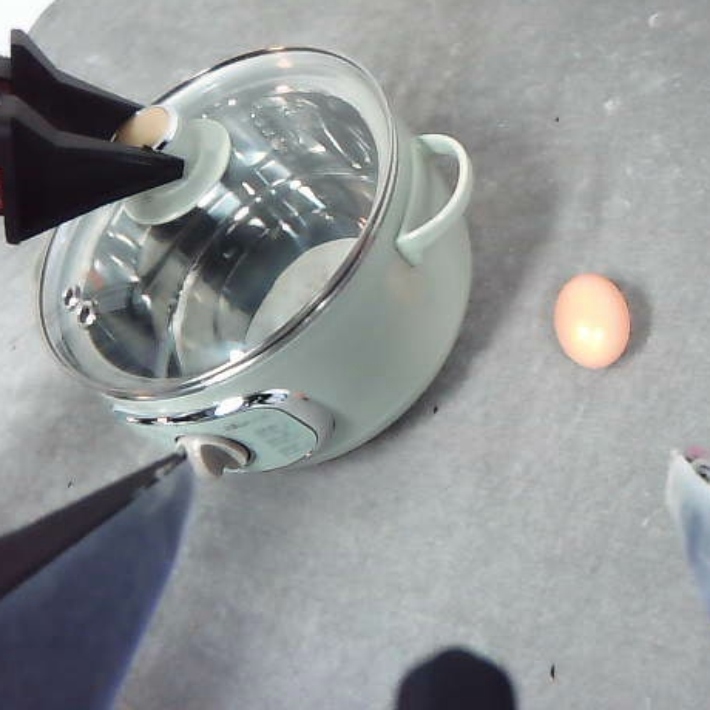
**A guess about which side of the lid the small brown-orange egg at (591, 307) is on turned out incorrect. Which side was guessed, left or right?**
left

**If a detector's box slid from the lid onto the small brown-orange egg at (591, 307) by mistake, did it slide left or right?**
right

